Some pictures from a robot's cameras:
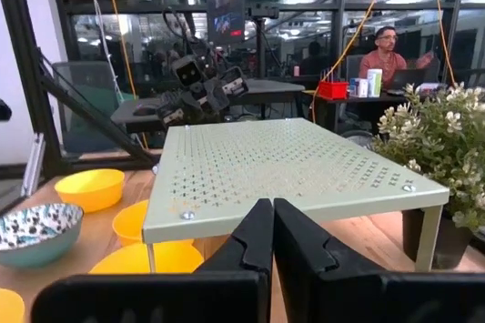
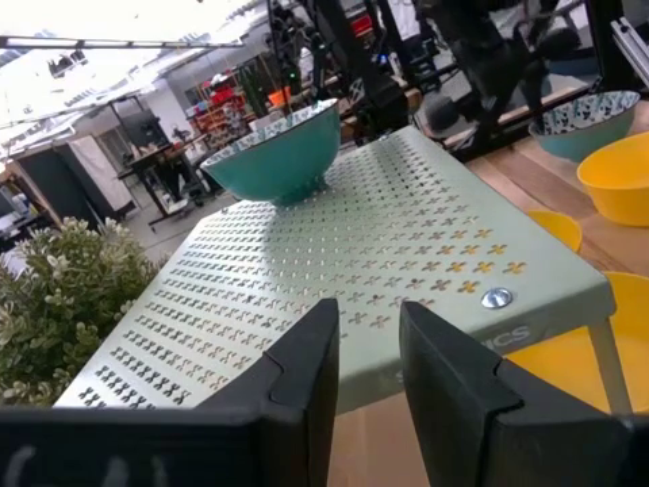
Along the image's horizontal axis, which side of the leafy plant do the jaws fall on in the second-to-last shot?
left
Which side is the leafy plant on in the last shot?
left
